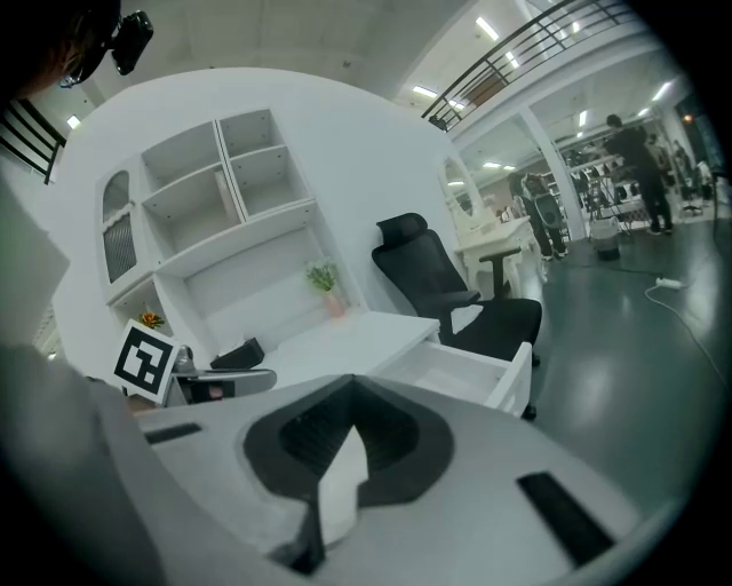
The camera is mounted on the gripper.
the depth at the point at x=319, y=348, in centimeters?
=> 53.9 centimeters
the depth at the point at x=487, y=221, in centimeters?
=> 145.5 centimeters
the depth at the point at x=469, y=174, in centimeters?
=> 155.8 centimeters
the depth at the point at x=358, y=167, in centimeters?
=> 96.8 centimeters
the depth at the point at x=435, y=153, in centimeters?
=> 134.9 centimeters
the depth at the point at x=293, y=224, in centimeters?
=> 76.4 centimeters
